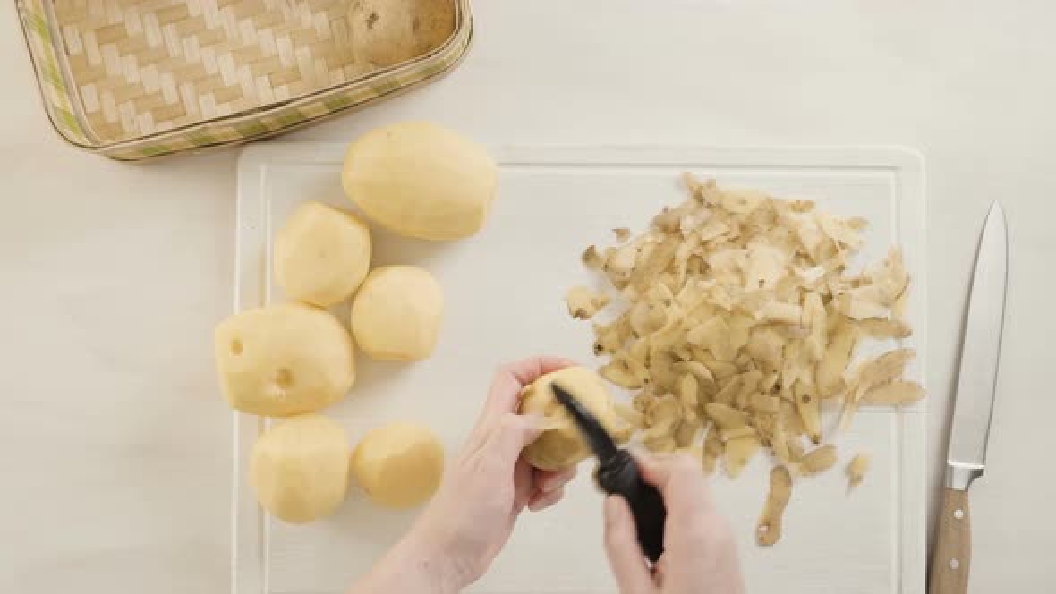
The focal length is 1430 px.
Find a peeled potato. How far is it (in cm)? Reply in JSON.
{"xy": [421, 181], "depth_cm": 89.5}
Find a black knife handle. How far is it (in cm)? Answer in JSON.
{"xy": [638, 501], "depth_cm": 79.9}
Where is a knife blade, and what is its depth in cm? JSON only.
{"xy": [979, 356], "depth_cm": 95.4}
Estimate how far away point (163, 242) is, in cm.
96.9
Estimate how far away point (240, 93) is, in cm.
95.7
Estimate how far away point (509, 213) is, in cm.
95.5
